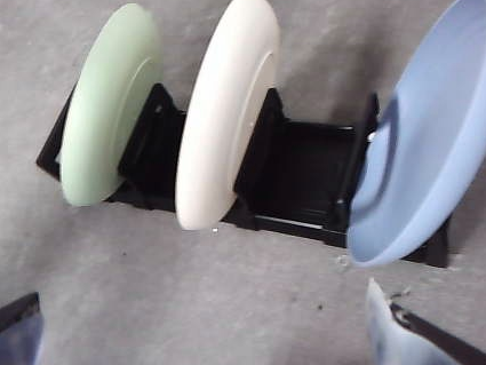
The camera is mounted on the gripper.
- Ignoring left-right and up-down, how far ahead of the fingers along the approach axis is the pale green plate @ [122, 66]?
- 32.6 cm
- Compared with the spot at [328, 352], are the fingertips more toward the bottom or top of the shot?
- Top
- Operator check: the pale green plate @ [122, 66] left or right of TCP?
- Left
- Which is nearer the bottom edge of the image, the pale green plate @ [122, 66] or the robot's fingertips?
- The robot's fingertips
